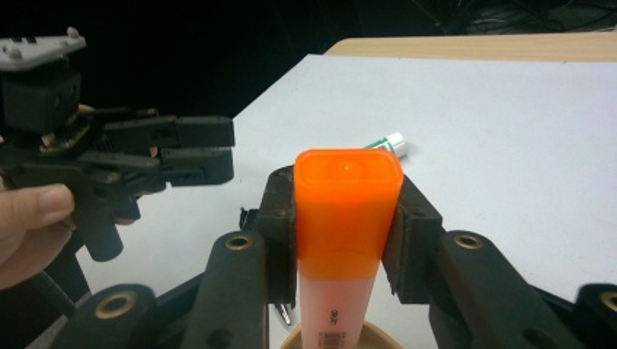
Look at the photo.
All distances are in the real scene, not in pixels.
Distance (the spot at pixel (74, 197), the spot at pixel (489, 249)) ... 0.208 m
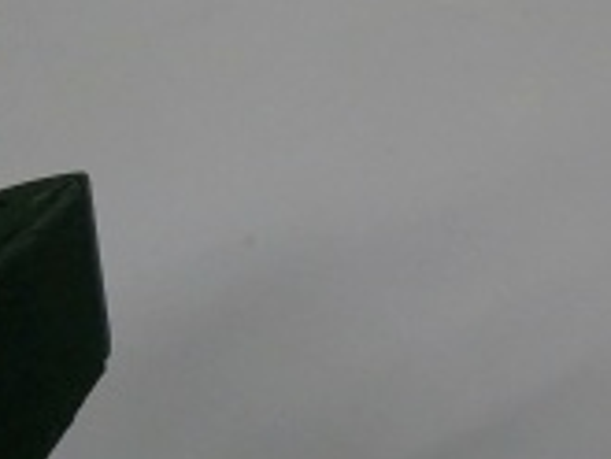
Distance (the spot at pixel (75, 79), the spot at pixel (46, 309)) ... 0.150 m
